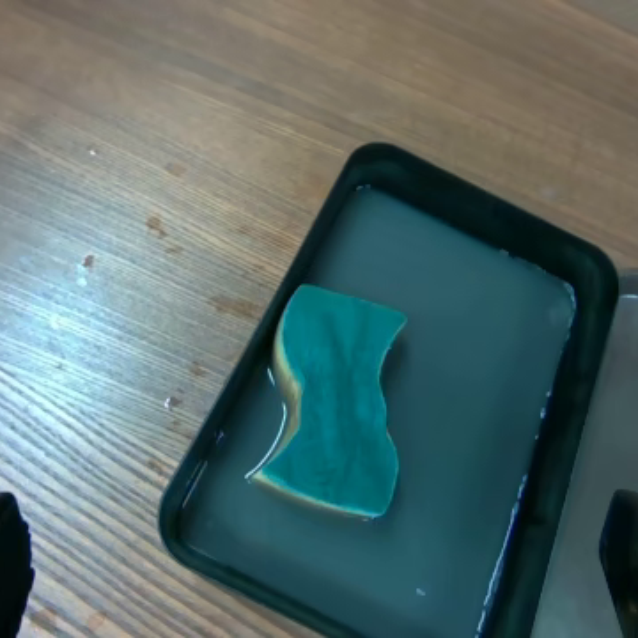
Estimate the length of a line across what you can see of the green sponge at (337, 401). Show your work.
True size ≈ 11.5 cm
Edge pixels: (316, 506), (358, 298)
Size in the image = √((358 - 316)² + (506 - 298)²) = 212 px
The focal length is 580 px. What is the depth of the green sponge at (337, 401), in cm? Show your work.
Depth = focal length × true size / size in the image = 580 × 11.5 / 212 = 31.5 cm
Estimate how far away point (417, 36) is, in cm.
46.5
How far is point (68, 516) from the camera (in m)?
0.291
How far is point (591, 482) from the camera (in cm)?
34.5
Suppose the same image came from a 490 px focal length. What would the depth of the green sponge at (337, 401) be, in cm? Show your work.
Depth = focal length × true size / size in the image = 490 × 11.5 / 212 = 26.6 cm
